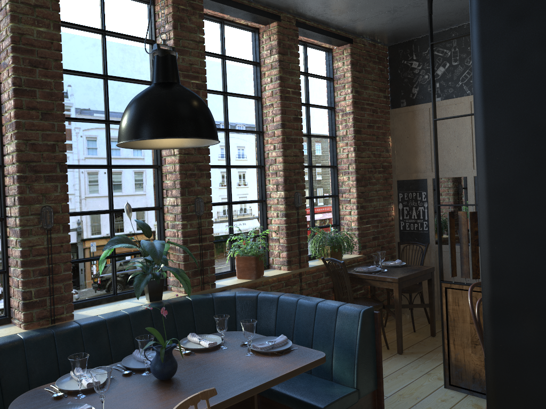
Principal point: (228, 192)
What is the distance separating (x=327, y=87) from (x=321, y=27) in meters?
0.76

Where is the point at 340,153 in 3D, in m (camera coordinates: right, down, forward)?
(1.30, -0.45, 5.44)

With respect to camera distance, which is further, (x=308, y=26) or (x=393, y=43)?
(x=393, y=43)

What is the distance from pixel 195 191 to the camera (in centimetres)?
376

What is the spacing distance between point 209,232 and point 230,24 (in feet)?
6.63

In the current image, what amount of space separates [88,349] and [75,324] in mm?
171

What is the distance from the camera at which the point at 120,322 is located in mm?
3093

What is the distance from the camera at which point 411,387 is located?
3.69 meters

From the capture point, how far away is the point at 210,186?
152 inches

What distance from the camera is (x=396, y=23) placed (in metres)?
5.02

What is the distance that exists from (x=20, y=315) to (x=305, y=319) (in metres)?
1.84

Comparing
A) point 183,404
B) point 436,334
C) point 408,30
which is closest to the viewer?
point 183,404

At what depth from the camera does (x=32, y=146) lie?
9.58 ft

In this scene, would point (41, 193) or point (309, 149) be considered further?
point (309, 149)

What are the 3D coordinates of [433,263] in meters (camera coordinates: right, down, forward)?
(2.39, 0.83, 5.46)

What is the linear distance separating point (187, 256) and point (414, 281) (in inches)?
92.6

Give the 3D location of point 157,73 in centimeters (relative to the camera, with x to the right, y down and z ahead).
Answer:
(-36, -60, 235)

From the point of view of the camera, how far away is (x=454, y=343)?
3.59 m

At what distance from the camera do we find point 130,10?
3744mm

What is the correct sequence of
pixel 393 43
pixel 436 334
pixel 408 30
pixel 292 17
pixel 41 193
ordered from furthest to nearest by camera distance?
pixel 393 43, pixel 408 30, pixel 436 334, pixel 292 17, pixel 41 193

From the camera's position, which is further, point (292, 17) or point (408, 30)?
point (408, 30)

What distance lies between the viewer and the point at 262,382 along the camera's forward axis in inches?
91.0

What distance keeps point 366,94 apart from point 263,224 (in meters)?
2.08
